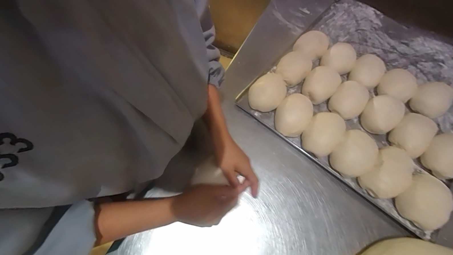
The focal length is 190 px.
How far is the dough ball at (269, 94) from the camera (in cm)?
54.4
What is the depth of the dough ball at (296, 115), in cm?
51.8
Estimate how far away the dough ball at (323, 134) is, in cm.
49.8
